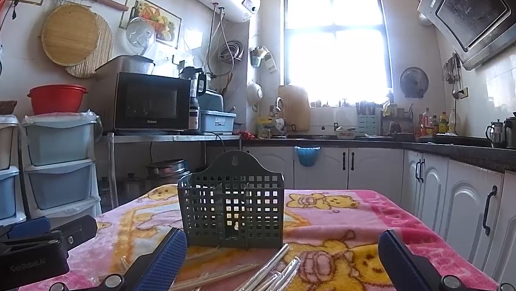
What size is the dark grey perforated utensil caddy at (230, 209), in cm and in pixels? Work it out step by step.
Real size ≈ 17.4 cm
Opposite edges: (229, 246), (232, 150)
Size in pixels = sqrt((232 - 229)^2 + (246 - 150)^2) = 96 px
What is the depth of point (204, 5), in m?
1.725
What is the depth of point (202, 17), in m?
1.735
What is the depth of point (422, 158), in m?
1.097
